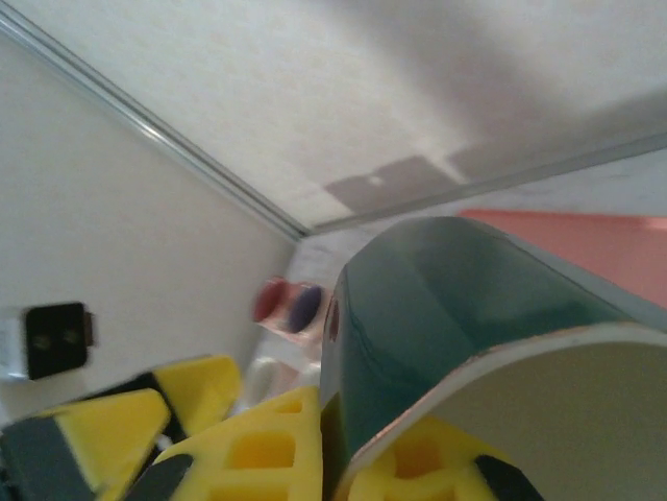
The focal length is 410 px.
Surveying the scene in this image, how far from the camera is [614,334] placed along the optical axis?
0.059 metres

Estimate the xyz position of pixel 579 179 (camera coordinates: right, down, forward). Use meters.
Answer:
(0.317, -0.096, 0.523)

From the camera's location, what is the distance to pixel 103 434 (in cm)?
17.0

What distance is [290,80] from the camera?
596mm

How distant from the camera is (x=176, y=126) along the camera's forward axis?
79.1 cm

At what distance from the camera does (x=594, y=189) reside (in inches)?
19.71

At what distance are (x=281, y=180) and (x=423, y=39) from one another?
43.5 cm

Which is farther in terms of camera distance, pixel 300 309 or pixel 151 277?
pixel 151 277

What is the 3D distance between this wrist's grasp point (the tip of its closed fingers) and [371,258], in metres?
0.045

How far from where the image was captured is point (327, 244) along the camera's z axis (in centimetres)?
87.6

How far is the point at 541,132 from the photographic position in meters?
0.541

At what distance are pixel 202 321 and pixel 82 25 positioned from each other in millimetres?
542

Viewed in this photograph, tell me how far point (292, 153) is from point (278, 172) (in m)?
0.082

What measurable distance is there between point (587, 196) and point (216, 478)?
562mm

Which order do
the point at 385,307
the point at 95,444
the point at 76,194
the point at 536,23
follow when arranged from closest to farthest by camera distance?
the point at 385,307 < the point at 95,444 < the point at 536,23 < the point at 76,194

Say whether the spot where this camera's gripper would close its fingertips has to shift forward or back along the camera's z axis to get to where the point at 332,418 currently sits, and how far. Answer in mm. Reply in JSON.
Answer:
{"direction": "back", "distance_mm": 21}

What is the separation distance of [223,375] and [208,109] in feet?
1.923

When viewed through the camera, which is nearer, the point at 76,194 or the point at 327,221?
the point at 76,194

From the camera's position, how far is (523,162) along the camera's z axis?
59.8cm

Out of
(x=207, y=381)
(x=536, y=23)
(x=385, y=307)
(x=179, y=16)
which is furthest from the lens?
(x=179, y=16)

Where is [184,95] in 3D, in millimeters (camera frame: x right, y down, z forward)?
(-254, -271, 700)

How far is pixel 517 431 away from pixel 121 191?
2.622 feet

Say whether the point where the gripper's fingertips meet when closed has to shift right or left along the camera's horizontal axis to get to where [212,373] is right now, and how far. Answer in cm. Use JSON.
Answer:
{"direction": "left", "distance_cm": 7.5}

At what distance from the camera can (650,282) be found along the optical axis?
1.322 ft

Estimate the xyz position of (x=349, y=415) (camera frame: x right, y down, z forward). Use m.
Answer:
(0.003, 0.026, 0.067)

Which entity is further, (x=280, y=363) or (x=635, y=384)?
(x=280, y=363)

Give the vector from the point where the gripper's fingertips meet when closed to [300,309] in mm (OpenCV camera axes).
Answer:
(-49, 47, 522)
